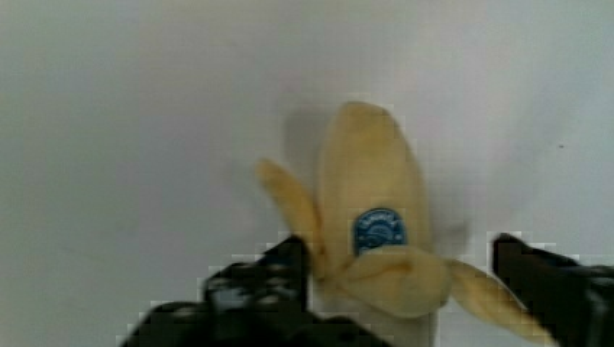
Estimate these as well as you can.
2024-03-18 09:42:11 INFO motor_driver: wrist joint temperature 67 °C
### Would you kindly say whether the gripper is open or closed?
The gripper is open, with its fingers apart.

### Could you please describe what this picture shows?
A yellowish object resembling a partly peeled banana, with a round blue sticker on it, lies on a plain pale surface near dark gripper fingers.

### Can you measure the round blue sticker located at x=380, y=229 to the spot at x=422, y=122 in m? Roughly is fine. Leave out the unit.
0.04

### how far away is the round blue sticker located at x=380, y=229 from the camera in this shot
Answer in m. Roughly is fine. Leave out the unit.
0.16

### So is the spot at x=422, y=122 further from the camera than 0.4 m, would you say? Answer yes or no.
no

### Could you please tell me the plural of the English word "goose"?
Geese

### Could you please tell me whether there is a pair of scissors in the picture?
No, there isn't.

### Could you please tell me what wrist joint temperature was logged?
67 °C

